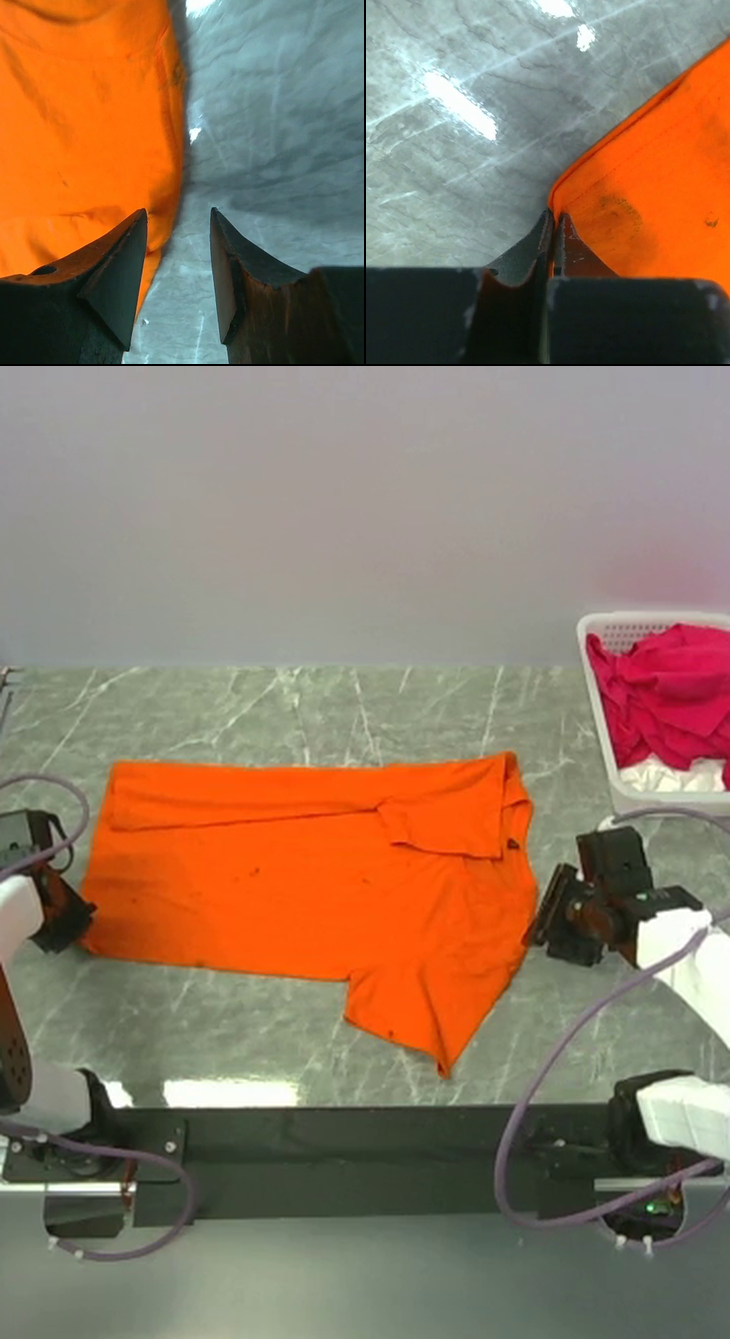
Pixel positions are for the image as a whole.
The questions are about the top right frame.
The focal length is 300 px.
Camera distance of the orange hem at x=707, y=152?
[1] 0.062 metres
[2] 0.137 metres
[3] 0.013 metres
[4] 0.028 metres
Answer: [2] 0.137 metres
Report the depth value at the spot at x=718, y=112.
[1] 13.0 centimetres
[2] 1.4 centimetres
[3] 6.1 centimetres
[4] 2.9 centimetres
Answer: [1] 13.0 centimetres
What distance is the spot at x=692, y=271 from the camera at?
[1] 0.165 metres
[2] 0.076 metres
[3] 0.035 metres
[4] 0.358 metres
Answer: [1] 0.165 metres
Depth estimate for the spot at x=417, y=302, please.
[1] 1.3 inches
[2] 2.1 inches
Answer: [1] 1.3 inches
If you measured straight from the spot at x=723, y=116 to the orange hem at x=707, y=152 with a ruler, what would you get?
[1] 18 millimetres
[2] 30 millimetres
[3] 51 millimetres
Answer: [1] 18 millimetres
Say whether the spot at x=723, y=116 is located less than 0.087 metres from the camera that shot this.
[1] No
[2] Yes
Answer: [1] No
